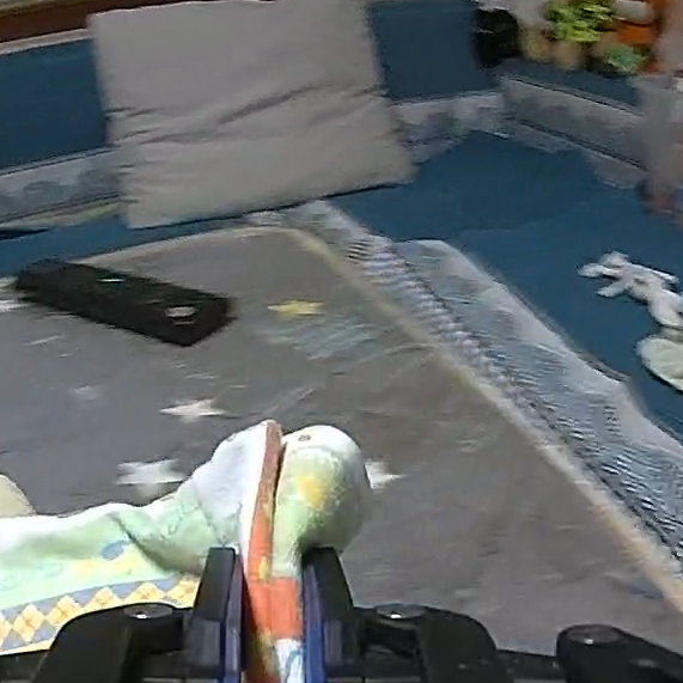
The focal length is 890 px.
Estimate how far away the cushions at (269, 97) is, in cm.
186.6
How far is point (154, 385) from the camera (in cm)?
43.4
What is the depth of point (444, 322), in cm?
117.1
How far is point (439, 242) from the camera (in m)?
1.434
